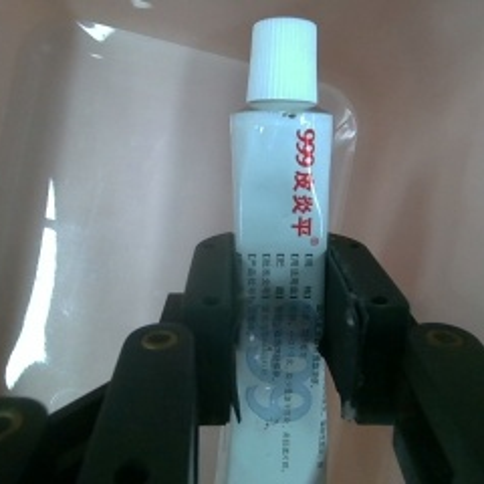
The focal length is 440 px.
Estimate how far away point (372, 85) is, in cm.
17.3
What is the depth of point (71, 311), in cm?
17.5
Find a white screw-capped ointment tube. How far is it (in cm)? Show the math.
Position in the image: (281, 134)
Opposite edges: (238, 250), (323, 253)
Size in pixels = sqrt((323 - 238)**2 + (253 - 250)**2) = 85 px
Physical size ~ 1.9 cm
Distance from the camera = focal length * physical size / size in pixels = 440 * 1.9 / 85 = 9.8 cm
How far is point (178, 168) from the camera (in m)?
0.181
